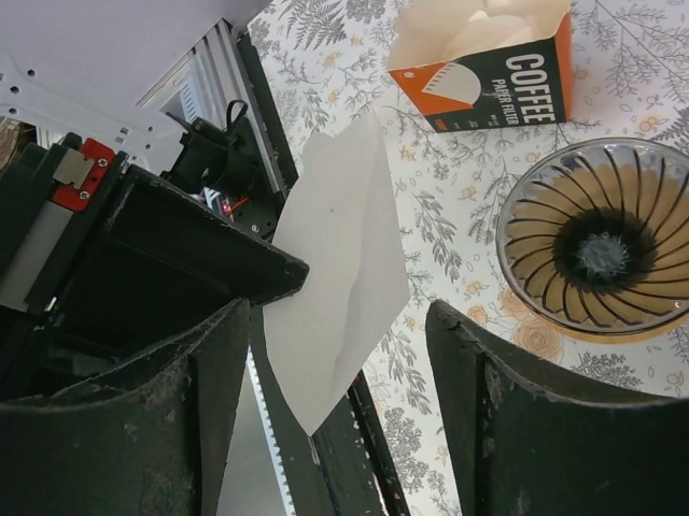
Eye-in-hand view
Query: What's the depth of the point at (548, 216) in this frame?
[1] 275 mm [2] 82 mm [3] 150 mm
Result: [1]
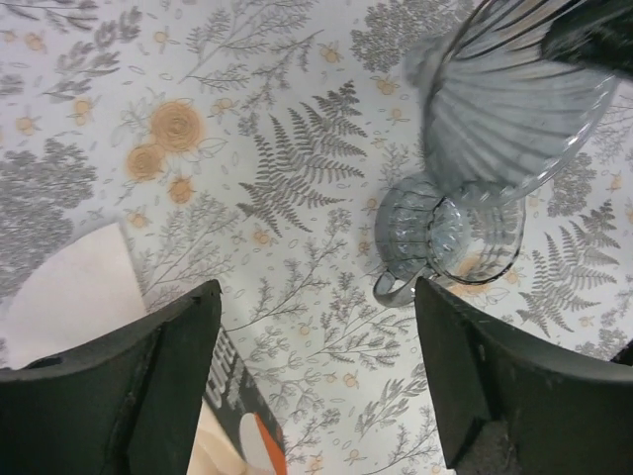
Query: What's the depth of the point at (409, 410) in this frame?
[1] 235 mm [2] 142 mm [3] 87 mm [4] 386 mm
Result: [4]
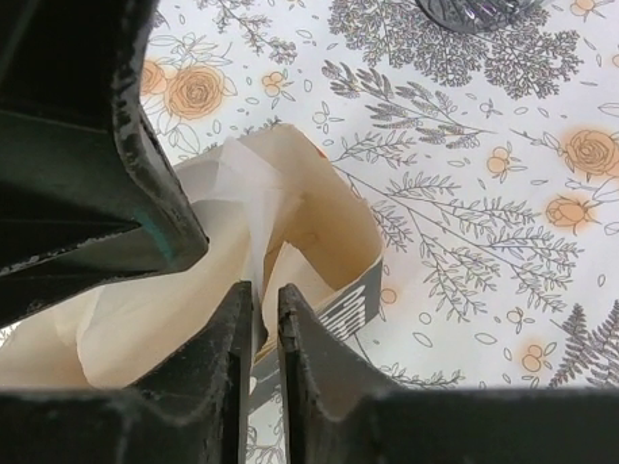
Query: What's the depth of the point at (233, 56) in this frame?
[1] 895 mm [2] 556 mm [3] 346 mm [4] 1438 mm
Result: [3]
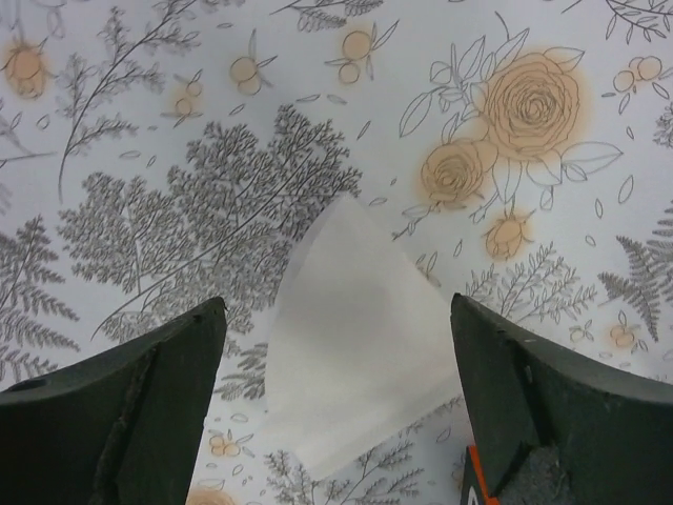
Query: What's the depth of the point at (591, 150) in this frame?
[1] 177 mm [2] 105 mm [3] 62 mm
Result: [1]
